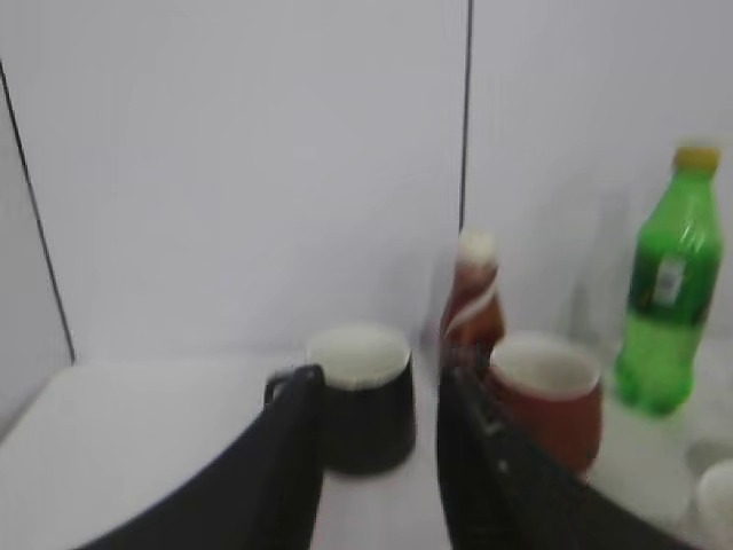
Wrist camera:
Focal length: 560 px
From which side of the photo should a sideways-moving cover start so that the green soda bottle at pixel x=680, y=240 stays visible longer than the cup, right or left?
left
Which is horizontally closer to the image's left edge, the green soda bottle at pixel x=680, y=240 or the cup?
the cup
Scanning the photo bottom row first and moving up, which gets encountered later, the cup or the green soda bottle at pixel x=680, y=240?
the green soda bottle
